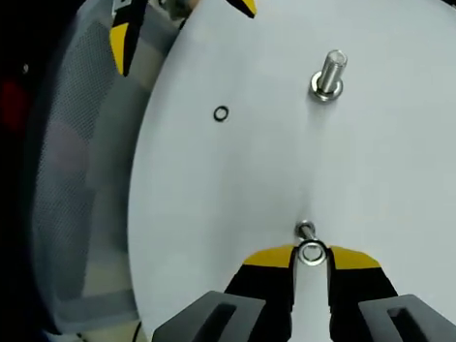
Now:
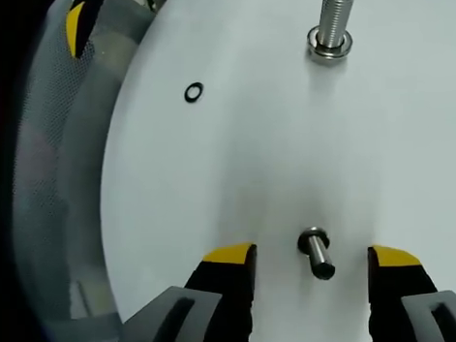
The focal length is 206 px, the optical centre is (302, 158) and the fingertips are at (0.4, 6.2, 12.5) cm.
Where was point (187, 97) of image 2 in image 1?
[216, 117]
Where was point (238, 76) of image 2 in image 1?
[256, 104]
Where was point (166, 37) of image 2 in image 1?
[192, 56]
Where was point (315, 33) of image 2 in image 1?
[316, 77]
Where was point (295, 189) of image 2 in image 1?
[293, 194]
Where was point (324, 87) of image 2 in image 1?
[319, 120]
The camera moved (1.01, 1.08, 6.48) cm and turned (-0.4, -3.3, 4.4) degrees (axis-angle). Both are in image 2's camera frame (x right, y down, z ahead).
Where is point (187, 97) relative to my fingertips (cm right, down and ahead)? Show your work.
In image 1: (216, 117)
Lens distortion: too large to triangulate
Estimated depth ≈ 14.8 cm
Right of the camera ≈ -9.6 cm
Down from the camera ≈ -5.2 cm
Offset = (right, down, depth) - fingertips = (-9.6, -5.2, 14.8) - (0.4, 6.2, 12.5) = (-10.0, -11.4, 2.3) cm
Is that point where the fingertips would close? no
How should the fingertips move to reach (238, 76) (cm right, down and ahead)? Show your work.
In image 1: (256, 104)
Lens distortion: too large to triangulate
Estimated depth ≈ 15.2 cm
Right of the camera ≈ -5.2 cm
Down from the camera ≈ -6.7 cm
Offset = (right, down, depth) - fingertips = (-5.2, -6.7, 15.2) - (0.4, 6.2, 12.5) = (-5.6, -12.9, 2.7) cm
Is that point where the fingertips would close? no
